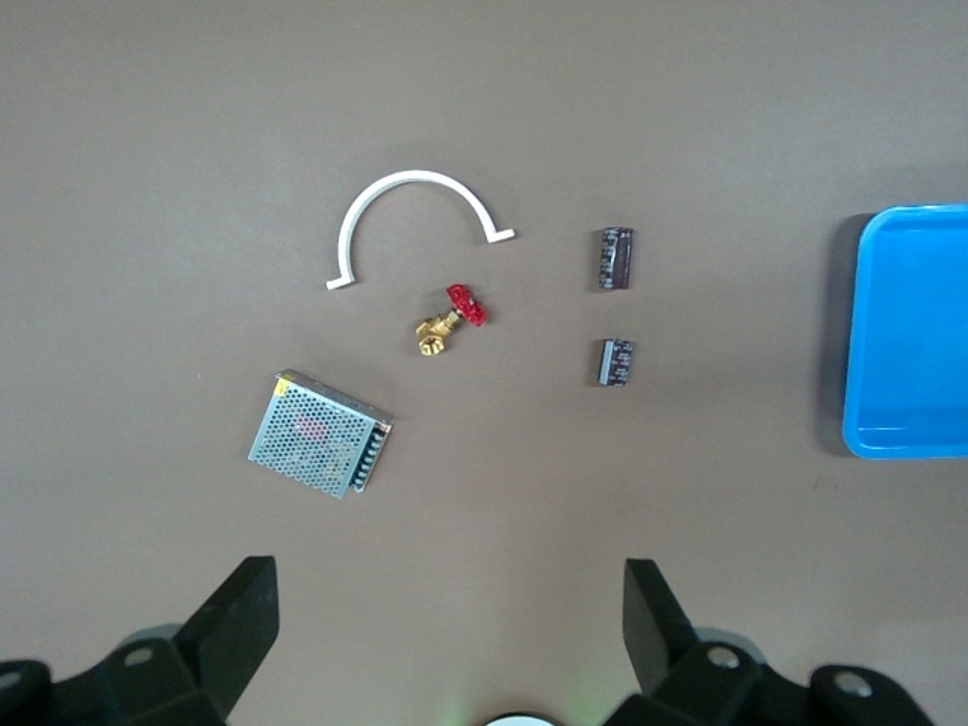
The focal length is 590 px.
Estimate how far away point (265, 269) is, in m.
0.624
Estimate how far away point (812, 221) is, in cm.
61.1
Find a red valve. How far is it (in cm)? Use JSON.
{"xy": [472, 310], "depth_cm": 59.0}
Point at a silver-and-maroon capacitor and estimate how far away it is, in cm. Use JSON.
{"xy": [616, 238], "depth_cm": 58.8}
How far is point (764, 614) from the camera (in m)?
0.698
